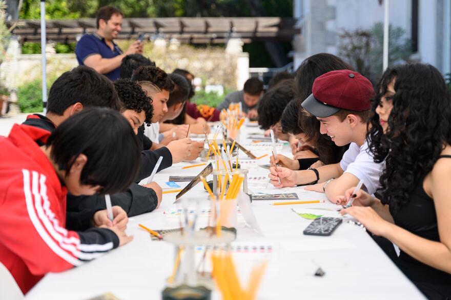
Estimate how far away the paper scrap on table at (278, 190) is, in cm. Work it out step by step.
Opposite edges: (251, 190), (305, 190)
Real size across the line of sight ≈ 24.0 cm
Apparent size = 305 - 251 = 54 px
Focal length ≈ 570 px
Depth = focal length × real size / apparent size = 570 × 24.0 / 54 = 253.3 cm
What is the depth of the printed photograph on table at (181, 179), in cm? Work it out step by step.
Opposite edges: (168, 178), (193, 178)
Real size across the line of sight ≈ 12.6 cm
Apparent size = 193 - 168 = 25 px
Depth = focal length × real size / apparent size = 570 × 12.6 / 25 = 287.3 cm
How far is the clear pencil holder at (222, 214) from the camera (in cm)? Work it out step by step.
Opposite edges: (224, 199), (224, 226)
Real size across the line of sight ≈ 8.2 cm
Apparent size = 226 - 199 = 27 px
Depth = focal length × real size / apparent size = 570 × 8.2 / 27 = 173.1 cm
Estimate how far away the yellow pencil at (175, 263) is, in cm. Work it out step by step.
Opposite edges: (180, 246), (170, 283)
Real size across the line of sight ≈ 8.5 cm
Apparent size = √((180 - 170)² + (283 - 246)²) = 38 px
Depth = focal length × real size / apparent size = 570 × 8.5 / 38 = 127.5 cm
